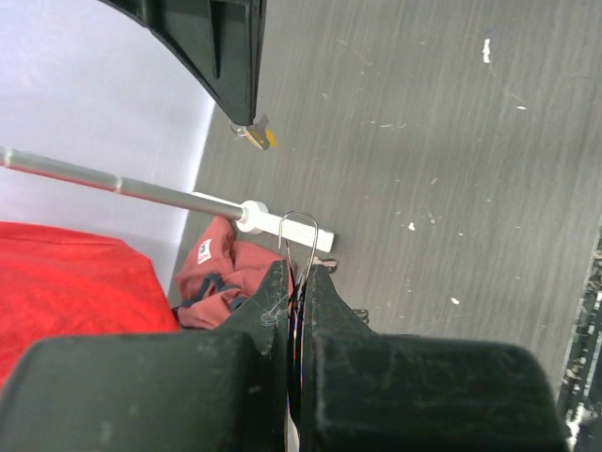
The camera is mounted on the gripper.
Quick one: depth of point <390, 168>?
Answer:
About 0.511 metres.
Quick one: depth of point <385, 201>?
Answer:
About 0.509 metres.
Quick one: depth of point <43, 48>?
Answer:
About 0.594 metres.
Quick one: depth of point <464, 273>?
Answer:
About 0.430 metres.
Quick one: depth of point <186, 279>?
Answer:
About 0.684 metres.
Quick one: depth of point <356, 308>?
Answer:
About 0.512 metres.
